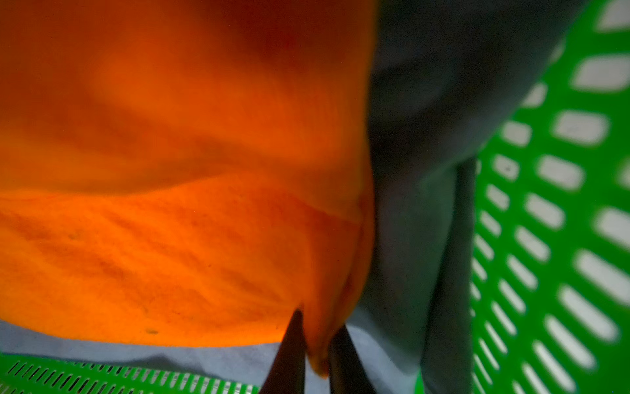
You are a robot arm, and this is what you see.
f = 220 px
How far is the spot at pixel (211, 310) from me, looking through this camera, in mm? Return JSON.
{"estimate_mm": 111}

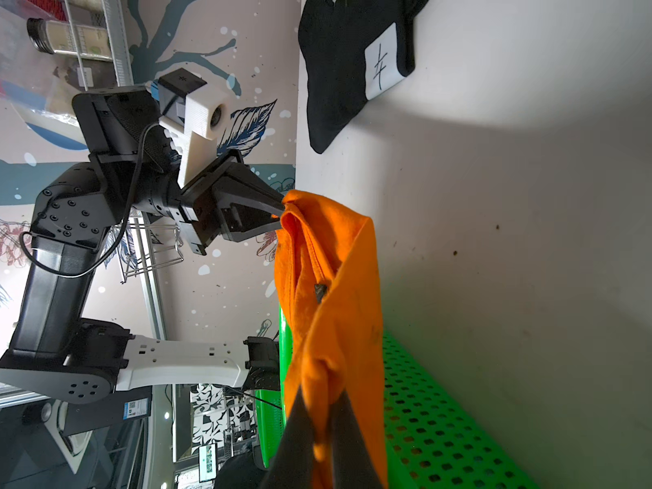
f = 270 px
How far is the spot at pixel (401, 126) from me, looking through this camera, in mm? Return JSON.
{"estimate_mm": 254}

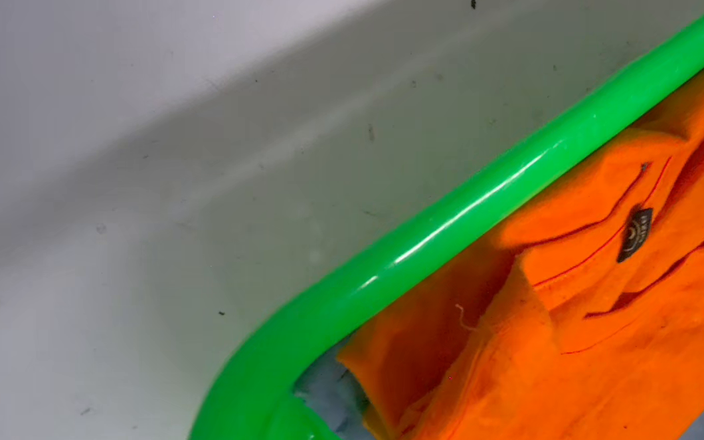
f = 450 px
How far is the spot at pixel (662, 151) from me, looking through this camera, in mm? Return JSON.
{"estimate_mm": 141}

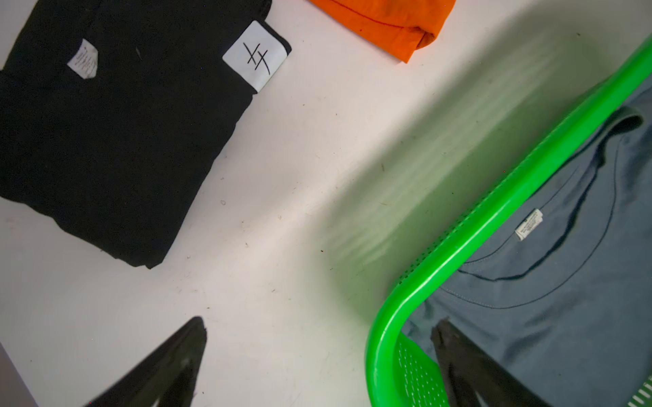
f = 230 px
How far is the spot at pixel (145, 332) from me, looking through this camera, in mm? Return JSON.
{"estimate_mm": 238}

